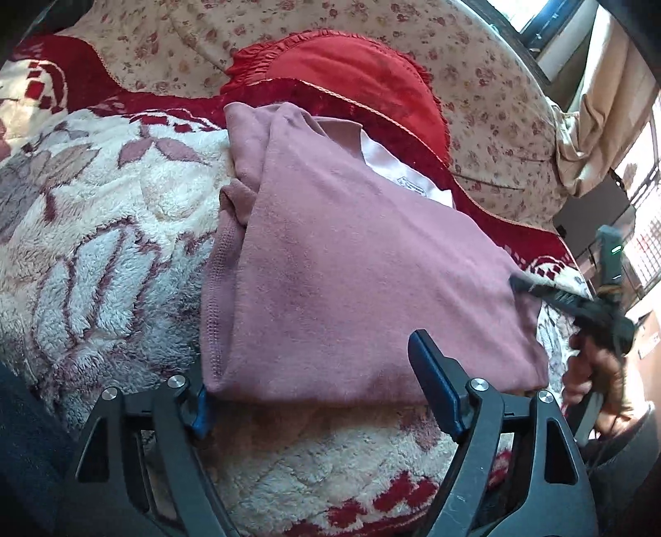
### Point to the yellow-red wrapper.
I can't spot any yellow-red wrapper.

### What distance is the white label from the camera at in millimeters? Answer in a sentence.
The camera's distance to the white label comes out to 284 mm.

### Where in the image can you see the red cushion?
<355, 79>

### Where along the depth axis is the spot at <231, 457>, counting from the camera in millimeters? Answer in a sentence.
The spot at <231, 457> appears at a camera distance of 84 mm.

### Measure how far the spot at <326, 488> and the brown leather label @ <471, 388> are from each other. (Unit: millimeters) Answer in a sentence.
I don't see the brown leather label anywhere in the frame.

